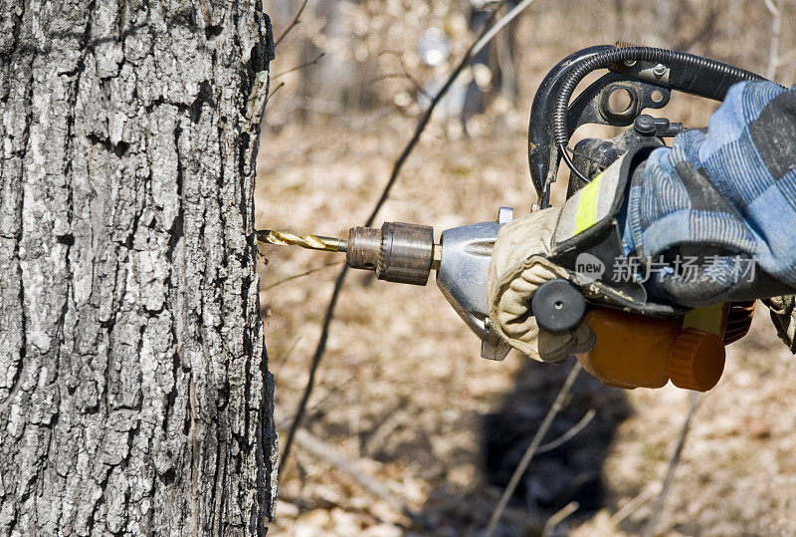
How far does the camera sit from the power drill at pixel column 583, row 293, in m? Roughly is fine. Approximately 0.71 meters.
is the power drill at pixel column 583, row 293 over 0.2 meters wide Yes
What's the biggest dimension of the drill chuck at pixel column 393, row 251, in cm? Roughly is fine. That's around 7 centimeters.
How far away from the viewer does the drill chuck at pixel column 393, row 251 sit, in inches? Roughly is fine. About 30 inches.
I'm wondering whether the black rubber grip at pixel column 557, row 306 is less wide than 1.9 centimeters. No
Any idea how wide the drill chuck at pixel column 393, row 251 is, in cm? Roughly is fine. Approximately 4 centimeters.
